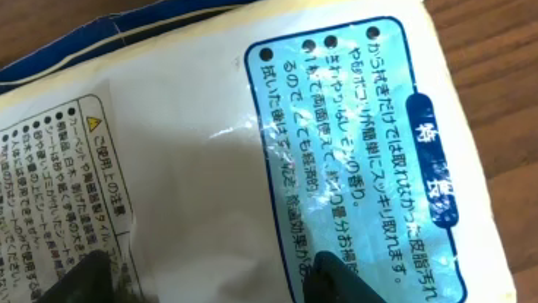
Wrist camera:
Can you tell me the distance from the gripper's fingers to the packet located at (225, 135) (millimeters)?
Approximately 31 mm.
